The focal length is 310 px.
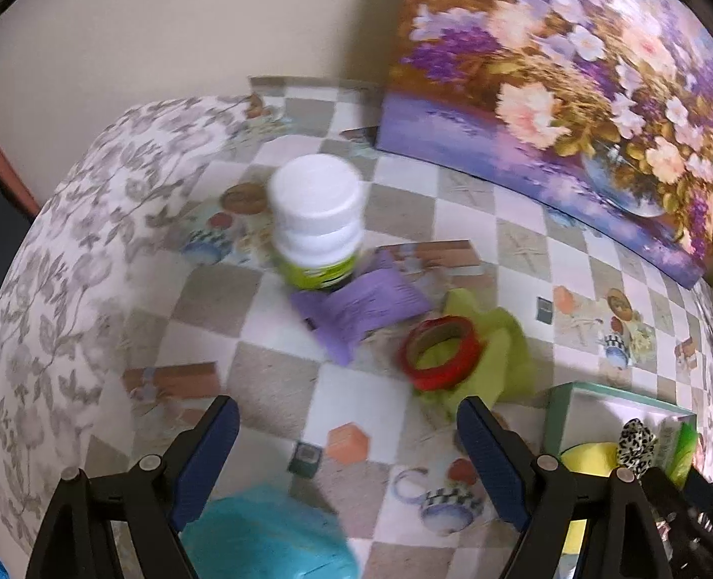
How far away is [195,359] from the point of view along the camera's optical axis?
0.21 meters

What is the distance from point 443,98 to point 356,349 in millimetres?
260

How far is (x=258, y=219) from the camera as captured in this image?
27.1 cm

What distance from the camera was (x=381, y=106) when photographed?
0.32 m

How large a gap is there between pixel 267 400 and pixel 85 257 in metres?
0.27

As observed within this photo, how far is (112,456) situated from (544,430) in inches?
14.35

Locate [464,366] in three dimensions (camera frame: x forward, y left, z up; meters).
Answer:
(0.179, -0.067, -0.046)

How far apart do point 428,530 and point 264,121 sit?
0.46 m

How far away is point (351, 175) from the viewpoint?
0.539ft

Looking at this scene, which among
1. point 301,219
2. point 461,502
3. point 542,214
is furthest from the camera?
point 542,214

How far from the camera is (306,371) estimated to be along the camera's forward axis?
0.708 feet

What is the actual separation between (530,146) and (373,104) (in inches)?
7.39

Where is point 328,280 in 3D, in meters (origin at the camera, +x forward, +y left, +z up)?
(0.207, 0.019, 0.006)

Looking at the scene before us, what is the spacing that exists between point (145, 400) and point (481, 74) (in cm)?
42.2

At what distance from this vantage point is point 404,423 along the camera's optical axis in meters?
0.20

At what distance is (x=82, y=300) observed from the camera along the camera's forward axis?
0.728 ft

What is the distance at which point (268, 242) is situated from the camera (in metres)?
0.26

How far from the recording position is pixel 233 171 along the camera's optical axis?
0.982ft

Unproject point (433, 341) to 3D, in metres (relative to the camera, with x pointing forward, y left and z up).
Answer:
(0.218, -0.057, -0.038)

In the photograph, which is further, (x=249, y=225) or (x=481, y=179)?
(x=481, y=179)

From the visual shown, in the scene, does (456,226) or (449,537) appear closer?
(449,537)

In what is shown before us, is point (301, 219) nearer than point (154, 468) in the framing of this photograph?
No

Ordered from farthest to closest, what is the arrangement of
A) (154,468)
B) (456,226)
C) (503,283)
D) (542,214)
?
(542,214) > (456,226) > (503,283) > (154,468)
